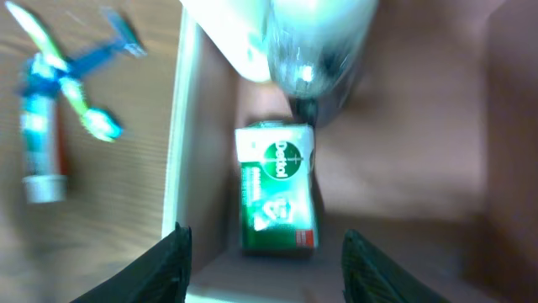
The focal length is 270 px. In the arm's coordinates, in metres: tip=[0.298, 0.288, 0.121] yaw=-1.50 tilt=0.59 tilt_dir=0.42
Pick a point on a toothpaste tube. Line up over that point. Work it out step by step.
Toothpaste tube: pixel (44, 181)
Spot straight below the gripper: (297, 218)
Offset right in the picture ≈ -0.235 m
Offset up in the picture ≈ 0.024 m
Picture right, in the arm's axes = (cos(yaw), sin(yaw)) = (cos(-1.50), sin(-1.50)) = (0.071, -0.997)
Picture up, in the arm's axes = (-sin(yaw), cos(yaw)) = (0.997, 0.071)
Move = offset right × picture right + offset up × picture up = -0.235 × (0.071, -0.997) + 0.024 × (0.997, 0.071) = (0.007, 0.236) m
New position = tip + move = (0.298, 0.288) + (0.007, 0.236) = (0.305, 0.524) m
Length of the move = √(0.007² + 0.236²) = 0.236 m
Lined up to begin with (within 0.02 m)? 0.236 ≥ 0.02, so no
